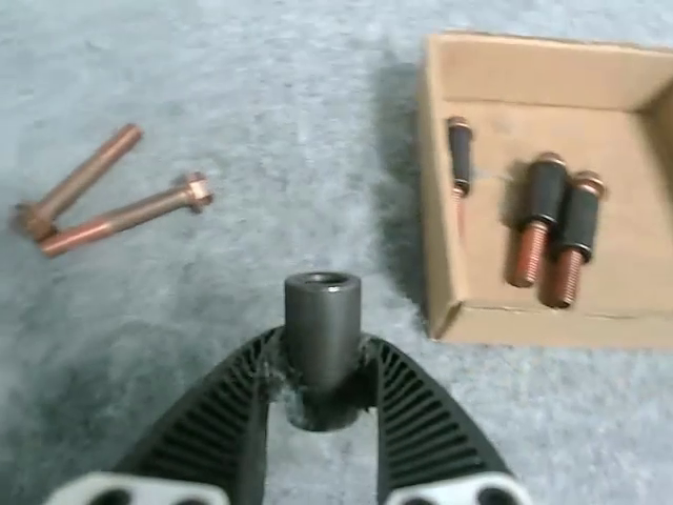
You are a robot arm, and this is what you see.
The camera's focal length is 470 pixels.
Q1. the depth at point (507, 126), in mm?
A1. ~275 millimeters

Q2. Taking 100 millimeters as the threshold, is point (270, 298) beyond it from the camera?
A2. yes

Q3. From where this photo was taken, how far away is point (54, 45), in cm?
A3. ~27.9 centimeters

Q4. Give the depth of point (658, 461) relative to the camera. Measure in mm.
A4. ~185 millimeters

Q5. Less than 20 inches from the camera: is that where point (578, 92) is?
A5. yes

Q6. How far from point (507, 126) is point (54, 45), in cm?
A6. ~27.0 centimeters

